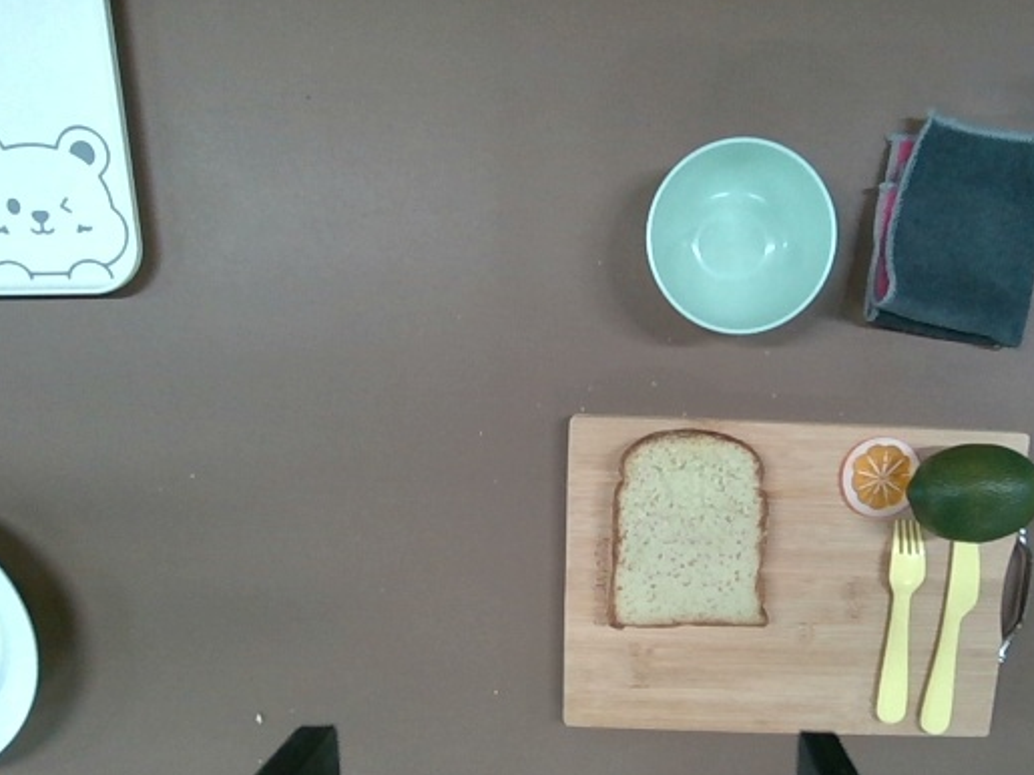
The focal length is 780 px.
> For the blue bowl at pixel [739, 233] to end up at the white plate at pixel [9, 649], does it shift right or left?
left
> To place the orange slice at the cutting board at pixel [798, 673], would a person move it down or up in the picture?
down
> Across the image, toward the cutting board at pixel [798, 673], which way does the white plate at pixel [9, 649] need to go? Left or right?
right
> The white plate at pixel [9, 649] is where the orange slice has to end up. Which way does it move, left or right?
left
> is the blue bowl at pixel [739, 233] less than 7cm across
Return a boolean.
false
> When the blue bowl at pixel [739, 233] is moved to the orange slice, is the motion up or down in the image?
down
